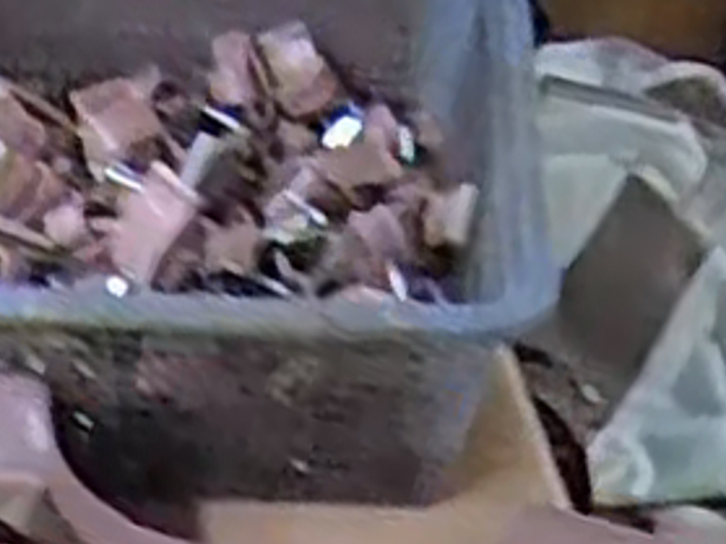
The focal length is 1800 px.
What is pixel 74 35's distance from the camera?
637 millimetres

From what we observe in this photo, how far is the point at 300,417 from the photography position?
491 mm

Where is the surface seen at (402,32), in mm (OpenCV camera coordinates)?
(13, -83, 632)

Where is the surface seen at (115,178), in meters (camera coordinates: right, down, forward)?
(-0.075, -0.028, 0.544)

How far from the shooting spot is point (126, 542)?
46.9 centimetres

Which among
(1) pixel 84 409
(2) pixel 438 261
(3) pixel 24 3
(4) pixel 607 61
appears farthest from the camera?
(4) pixel 607 61

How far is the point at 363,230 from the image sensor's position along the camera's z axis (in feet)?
1.76

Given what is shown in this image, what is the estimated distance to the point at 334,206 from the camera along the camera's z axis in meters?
0.56

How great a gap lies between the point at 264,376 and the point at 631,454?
0.62 metres

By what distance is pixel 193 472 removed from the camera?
51.7 cm

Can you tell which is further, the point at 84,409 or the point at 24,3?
the point at 24,3

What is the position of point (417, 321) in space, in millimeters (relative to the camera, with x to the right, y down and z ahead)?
(13, 12, 443)

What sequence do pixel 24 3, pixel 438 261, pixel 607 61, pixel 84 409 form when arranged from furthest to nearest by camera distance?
pixel 607 61 → pixel 24 3 → pixel 438 261 → pixel 84 409

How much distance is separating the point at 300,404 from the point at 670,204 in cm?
79.5

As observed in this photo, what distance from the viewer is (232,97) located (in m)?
0.62

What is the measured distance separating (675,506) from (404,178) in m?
0.50

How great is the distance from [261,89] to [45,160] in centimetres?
9.4

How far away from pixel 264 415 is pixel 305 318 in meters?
0.06

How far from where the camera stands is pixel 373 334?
1.466ft

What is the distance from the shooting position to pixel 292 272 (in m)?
0.53

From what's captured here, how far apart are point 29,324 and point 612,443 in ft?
2.16

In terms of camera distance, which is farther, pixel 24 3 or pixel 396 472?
pixel 24 3
